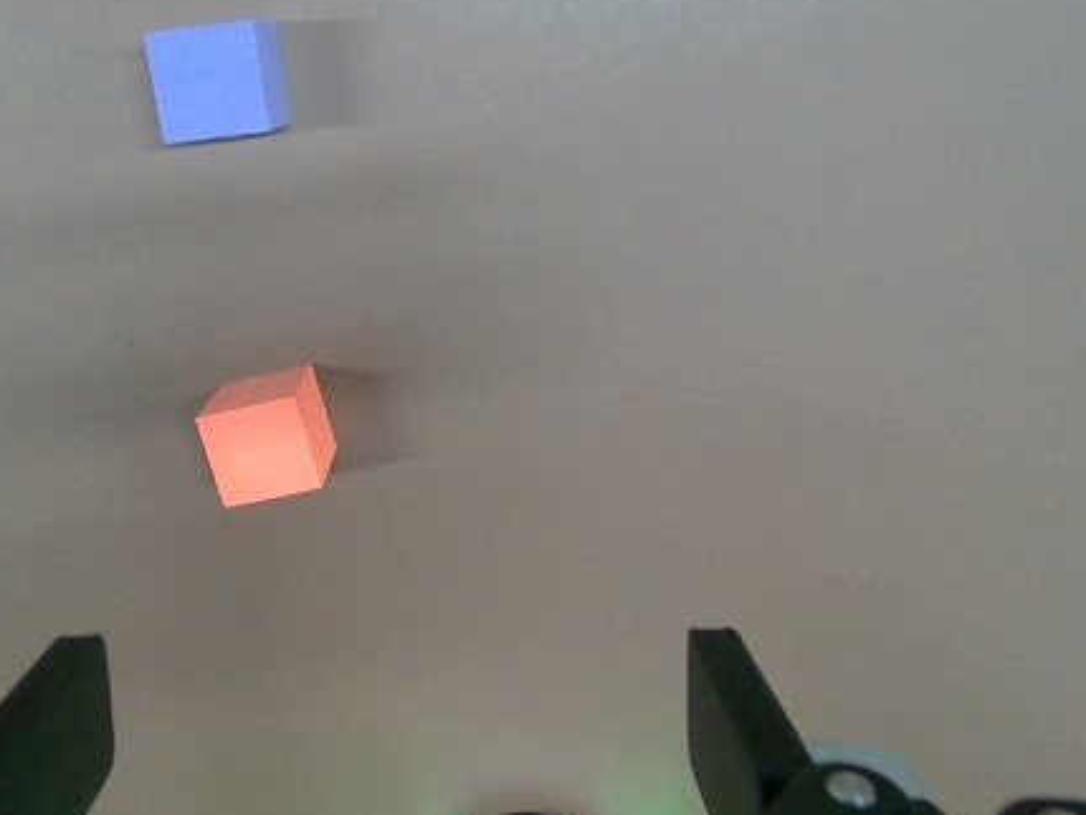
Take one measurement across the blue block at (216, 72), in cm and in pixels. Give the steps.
Physical size ≈ 5.8 cm
Edge pixels: (211, 26), (225, 137)
Size in the image = √((225 - 211)² + (137 - 26)²) = 112 px
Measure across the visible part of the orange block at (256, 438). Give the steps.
Physical size ≈ 7.6 cm
Edge pixels: (205, 450), (329, 423)
Size in the image = √((329 - 205)² + (450 - 423)²) = 127 px
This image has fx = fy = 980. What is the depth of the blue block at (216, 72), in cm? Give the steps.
Depth = focal length · physical size / size in the image = 980 · 5.8 / 112 = 50.8 cm
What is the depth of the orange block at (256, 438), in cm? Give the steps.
Depth = focal length · physical size / size in the image = 980 · 7.6 / 127 = 58.6 cm
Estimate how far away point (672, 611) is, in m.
0.673
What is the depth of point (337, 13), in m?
0.573
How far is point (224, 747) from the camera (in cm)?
71.2
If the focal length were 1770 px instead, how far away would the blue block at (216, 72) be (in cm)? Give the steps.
Depth = focal length · physical size / size in the image = 1770 · 5.8 / 112 = 91.7 cm
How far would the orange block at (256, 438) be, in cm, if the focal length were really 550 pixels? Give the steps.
Depth = focal length · physical size / size in the image = 550 · 7.6 / 127 = 32.9 cm
